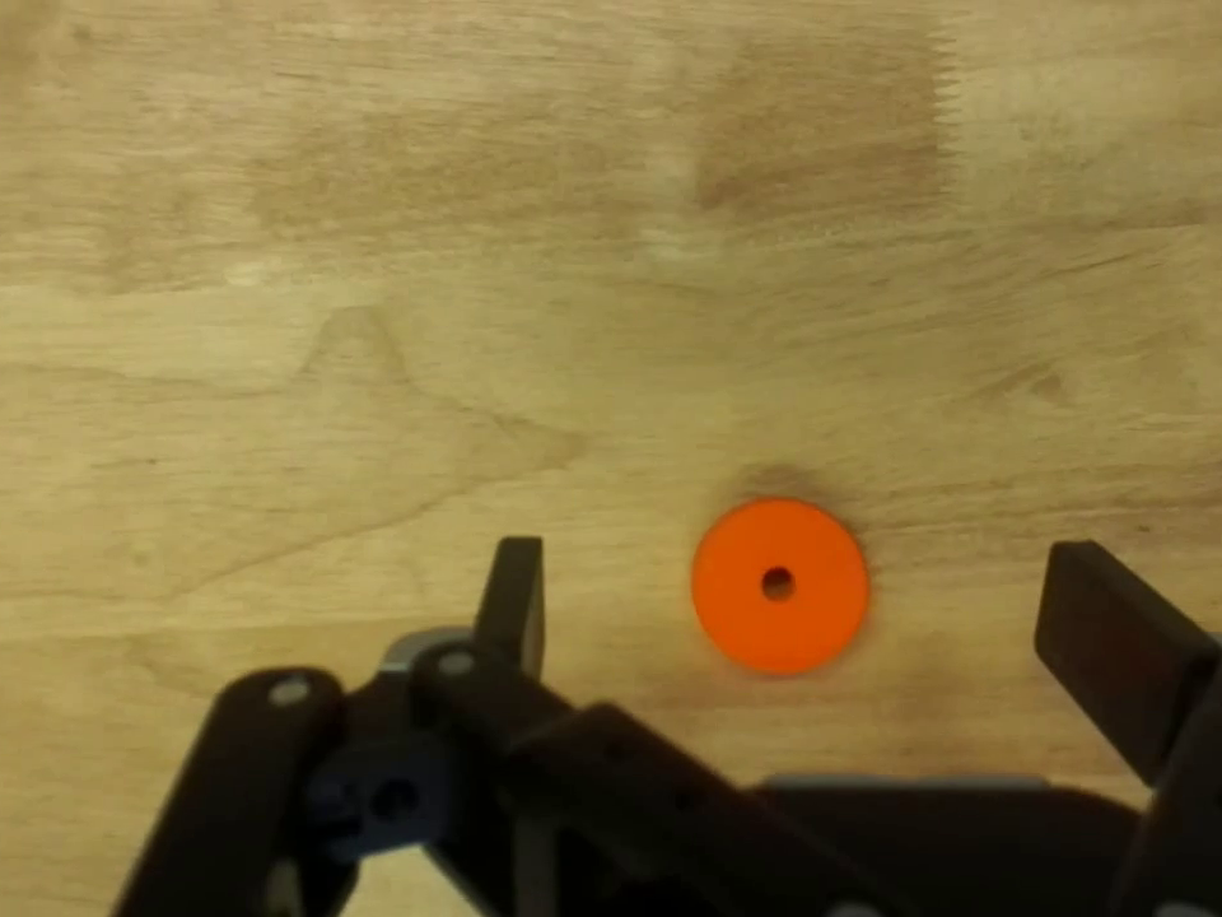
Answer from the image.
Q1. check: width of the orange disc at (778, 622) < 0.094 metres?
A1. Yes

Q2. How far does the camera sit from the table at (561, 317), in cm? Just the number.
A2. 21.3

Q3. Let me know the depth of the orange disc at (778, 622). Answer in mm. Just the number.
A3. 201

